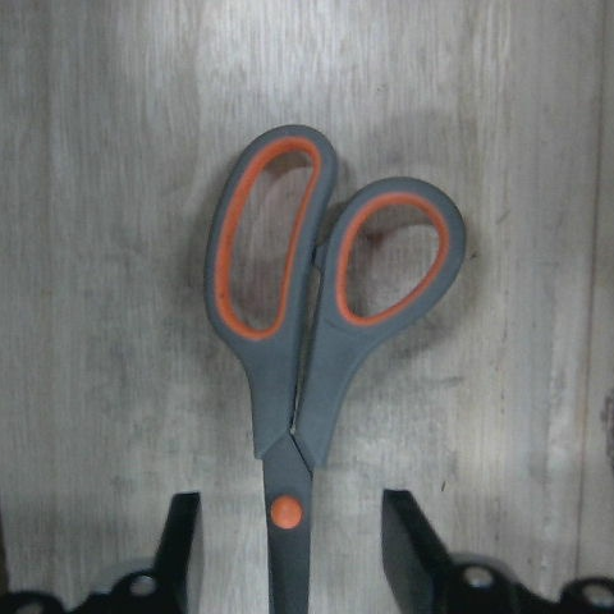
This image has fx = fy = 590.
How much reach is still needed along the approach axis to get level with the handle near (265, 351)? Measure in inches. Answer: 1.5 inches
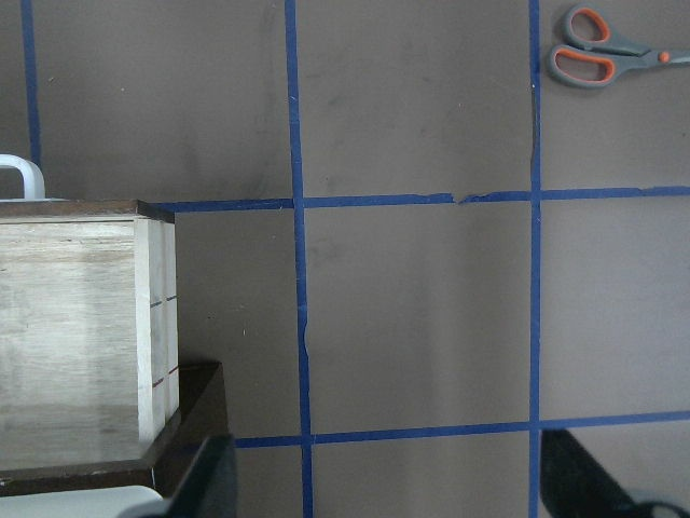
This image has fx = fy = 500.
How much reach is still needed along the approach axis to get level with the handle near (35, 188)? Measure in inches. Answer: 6.8 inches
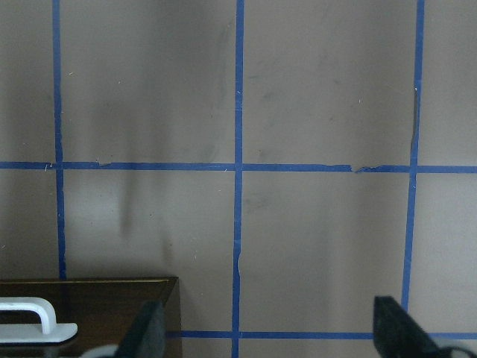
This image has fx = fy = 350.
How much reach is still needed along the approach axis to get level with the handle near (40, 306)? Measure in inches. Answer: 6.8 inches
